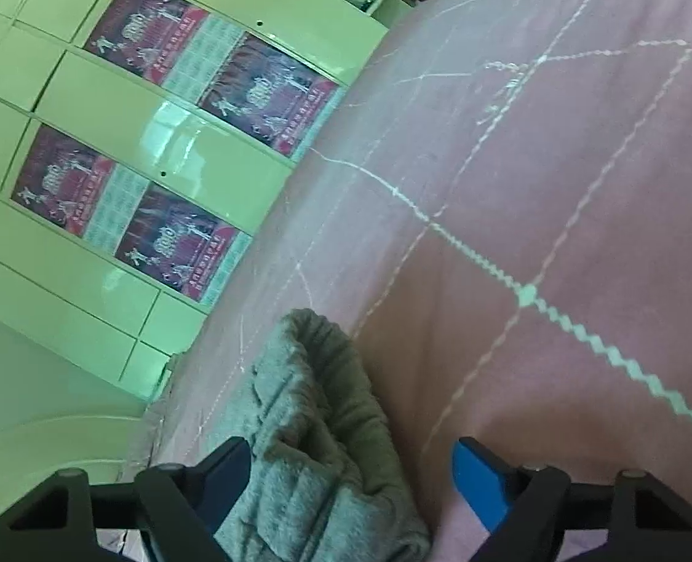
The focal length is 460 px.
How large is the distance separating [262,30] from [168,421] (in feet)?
5.04

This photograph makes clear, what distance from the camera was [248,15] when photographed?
1662 millimetres

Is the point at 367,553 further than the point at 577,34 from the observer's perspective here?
No

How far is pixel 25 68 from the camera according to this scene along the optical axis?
1.51m

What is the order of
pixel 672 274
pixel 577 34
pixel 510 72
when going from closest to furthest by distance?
pixel 672 274 → pixel 577 34 → pixel 510 72

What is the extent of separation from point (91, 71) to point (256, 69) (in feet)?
2.38

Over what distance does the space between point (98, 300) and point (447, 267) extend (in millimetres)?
2040

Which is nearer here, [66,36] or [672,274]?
[672,274]

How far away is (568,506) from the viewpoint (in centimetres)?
7.7

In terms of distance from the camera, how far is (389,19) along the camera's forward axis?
76.57 inches

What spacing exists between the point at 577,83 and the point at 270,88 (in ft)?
5.79

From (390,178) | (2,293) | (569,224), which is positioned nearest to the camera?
(569,224)

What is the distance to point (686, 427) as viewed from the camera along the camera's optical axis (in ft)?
0.28

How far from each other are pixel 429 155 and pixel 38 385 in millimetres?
1979

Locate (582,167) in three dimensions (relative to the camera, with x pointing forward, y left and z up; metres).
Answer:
(0.174, -0.100, 0.051)

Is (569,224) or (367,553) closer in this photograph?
(367,553)

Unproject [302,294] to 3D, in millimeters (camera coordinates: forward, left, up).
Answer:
(523, 49, -15)

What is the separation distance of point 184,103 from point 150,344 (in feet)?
3.60

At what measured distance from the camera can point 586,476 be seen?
10.4 cm

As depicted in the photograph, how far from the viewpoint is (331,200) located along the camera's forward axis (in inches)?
24.09

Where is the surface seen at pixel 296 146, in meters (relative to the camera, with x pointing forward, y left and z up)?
(1.871, 0.205, 0.568)

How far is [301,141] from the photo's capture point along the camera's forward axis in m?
1.87

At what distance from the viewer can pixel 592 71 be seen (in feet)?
0.67
